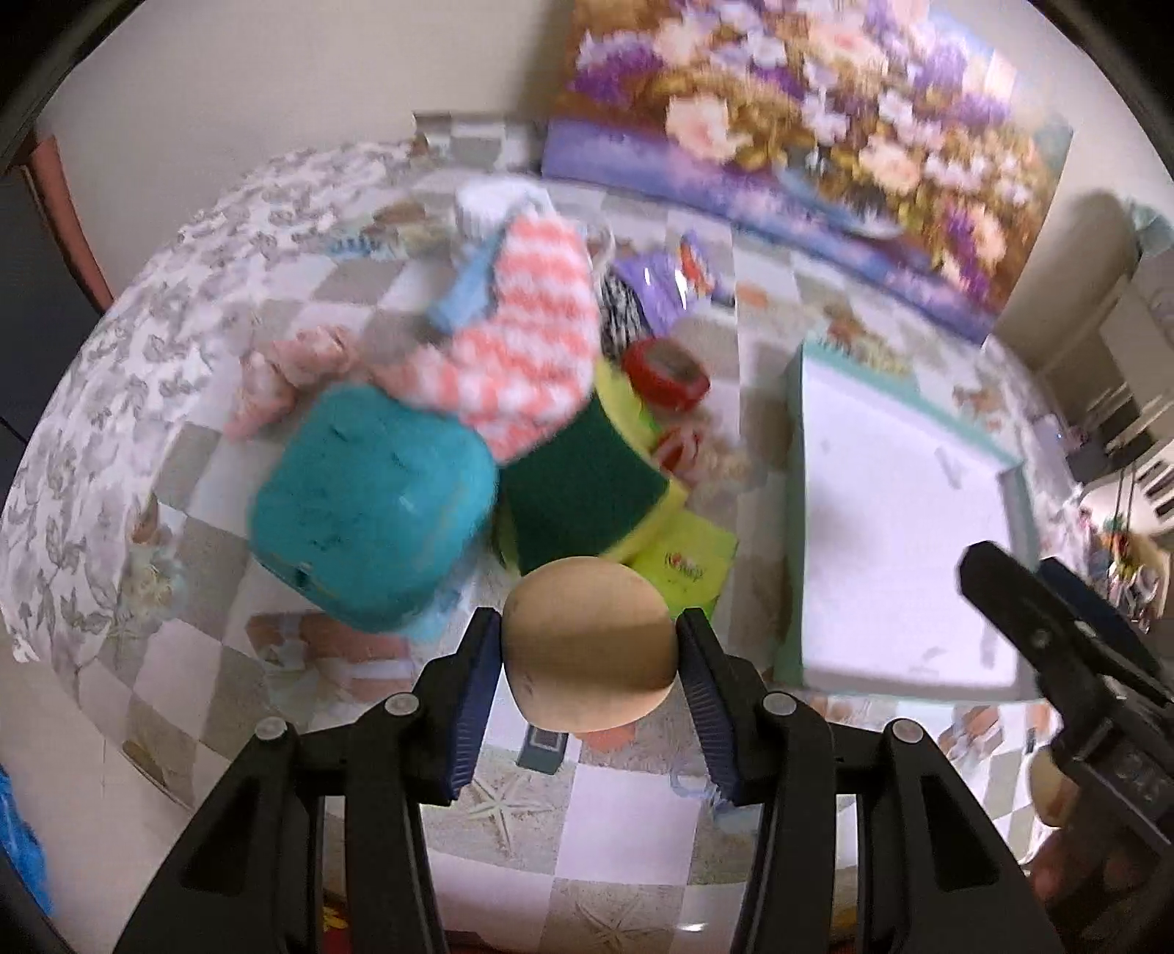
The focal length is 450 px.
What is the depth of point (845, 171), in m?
0.309
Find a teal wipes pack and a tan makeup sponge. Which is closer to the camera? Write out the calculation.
Teal wipes pack: pixel (381, 492), depth ≈ 13.7 cm
Tan makeup sponge: pixel (588, 637), depth ≈ 10.9 cm
Compare the depths: 10.9 < 13.7
Answer: tan makeup sponge
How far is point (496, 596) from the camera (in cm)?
21.5
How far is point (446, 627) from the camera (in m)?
0.201
